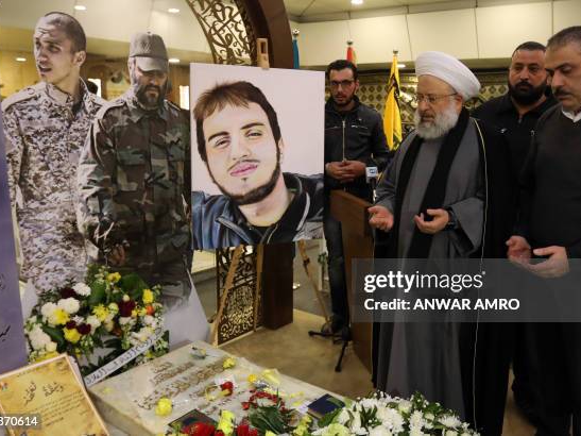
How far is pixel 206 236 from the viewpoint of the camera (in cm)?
267

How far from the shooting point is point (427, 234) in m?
2.18

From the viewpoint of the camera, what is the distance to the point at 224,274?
3.37 meters

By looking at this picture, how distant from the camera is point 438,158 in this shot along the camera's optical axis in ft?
7.15

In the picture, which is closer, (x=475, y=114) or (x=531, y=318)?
(x=531, y=318)

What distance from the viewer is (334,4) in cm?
650

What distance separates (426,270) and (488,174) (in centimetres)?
48

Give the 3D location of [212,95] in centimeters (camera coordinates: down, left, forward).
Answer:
(-61, 39, 252)

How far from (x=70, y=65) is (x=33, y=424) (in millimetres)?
1507

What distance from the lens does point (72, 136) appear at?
2.32 metres

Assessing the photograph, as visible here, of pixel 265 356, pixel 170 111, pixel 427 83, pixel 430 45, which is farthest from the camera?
pixel 430 45

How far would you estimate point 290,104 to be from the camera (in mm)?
2723

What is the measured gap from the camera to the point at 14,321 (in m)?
1.57

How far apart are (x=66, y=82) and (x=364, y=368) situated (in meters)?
2.26

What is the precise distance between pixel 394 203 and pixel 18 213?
5.55 feet

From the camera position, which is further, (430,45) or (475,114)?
(430,45)

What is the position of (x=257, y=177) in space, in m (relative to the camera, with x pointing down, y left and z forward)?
(-0.22, 0.17, 2.66)

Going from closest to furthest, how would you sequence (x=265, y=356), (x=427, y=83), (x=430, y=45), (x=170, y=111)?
1. (x=427, y=83)
2. (x=170, y=111)
3. (x=265, y=356)
4. (x=430, y=45)

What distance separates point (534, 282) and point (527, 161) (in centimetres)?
59

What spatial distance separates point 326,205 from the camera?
334 centimetres

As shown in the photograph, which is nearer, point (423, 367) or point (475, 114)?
point (423, 367)

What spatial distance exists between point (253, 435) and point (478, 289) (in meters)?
1.23

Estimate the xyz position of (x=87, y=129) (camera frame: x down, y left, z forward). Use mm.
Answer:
(-416, 951, 2372)
